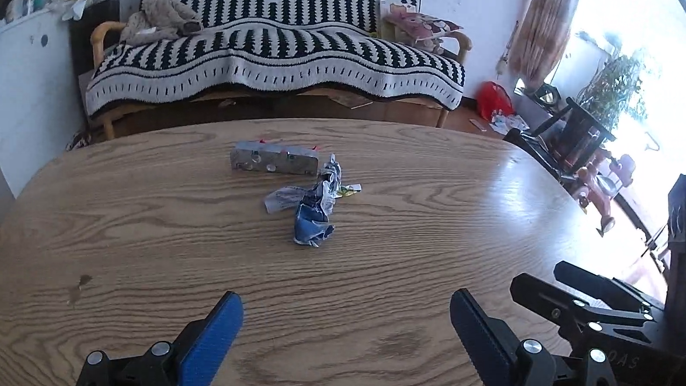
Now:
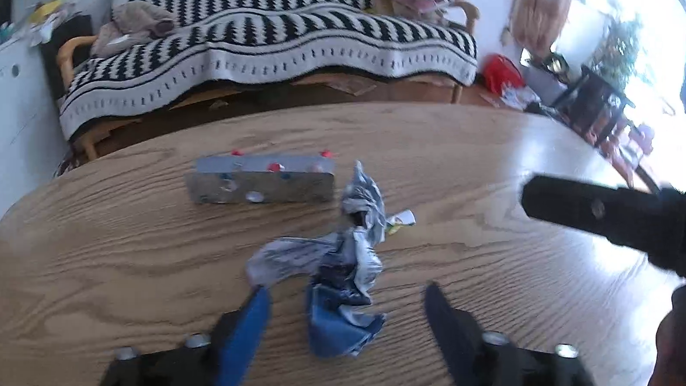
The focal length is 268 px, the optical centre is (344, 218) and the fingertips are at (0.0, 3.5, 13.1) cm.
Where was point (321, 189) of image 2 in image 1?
[310, 167]
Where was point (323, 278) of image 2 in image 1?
[305, 202]
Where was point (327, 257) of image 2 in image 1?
[308, 192]
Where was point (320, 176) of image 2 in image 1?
[310, 159]
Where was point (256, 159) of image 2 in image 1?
[273, 146]
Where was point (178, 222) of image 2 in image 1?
[220, 177]
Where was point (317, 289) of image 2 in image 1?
[301, 205]
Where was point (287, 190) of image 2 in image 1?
[290, 166]
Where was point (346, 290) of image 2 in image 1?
[315, 208]
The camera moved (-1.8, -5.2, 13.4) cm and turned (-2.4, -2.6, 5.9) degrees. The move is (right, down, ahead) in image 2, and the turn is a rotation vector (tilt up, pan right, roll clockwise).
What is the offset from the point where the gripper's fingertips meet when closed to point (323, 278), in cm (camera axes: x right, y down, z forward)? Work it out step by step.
In image 1: (305, 202)
Lens distortion: small
With the camera's turn undone = (305, 202) rotated by (2.4, 2.6, -5.9) degrees = (315, 194)
Disparity in y = 194 - 278 = -84 px
Pixels from centre = 194 - 218 = -24 px
Depth = (focal length * move down - pixels from centre * move ahead) / disparity = (268 * (-5.2) - (-24) * 13.4) / (-84) = (-1393.6 - (-321.6)) / (-84) = -1072 / (-84) = 12.8 cm
Right of the camera = (x - centre x) * depth / focal length = (323 - 344) * 12.8 / 268 = -1.0 cm
Down from the camera = (y - centre y) * depth / focal length = (278 - 218) * 12.8 / 268 = 2.9 cm
From the fingertips = (right, down, depth) - fingertips = (-1.0, 2.9, 12.8) - (0.0, 3.5, 13.1) = (-1.0, -0.6, -0.3) cm
Between the fingers? yes
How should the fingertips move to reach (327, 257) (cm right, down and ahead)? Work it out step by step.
In image 1: (308, 192)
Lens distortion: small
With the camera's turn undone = (308, 192) rotated by (2.4, 2.6, -5.9) degrees = (317, 184)
Disparity in y = 184 - 257 = -73 px
Pixels from centre = 184 - 218 = -34 px
Depth = (focal length * move down - pixels from centre * move ahead) / disparity = (268 * (-5.2) - (-34) * 13.4) / (-73) = (-1393.6 - (-455.6)) / (-73) = -938 / (-73) = 12.8 cm
Right of the camera = (x - centre x) * depth / focal length = (327 - 344) * 12.8 / 268 = -0.8 cm
Down from the camera = (y - centre y) * depth / focal length = (257 - 218) * 12.8 / 268 = 1.9 cm
From the fingertips = (right, down, depth) - fingertips = (-0.8, 1.9, 12.8) - (0.0, 3.5, 13.1) = (-0.8, -1.6, -0.3) cm
Between the fingers? maybe
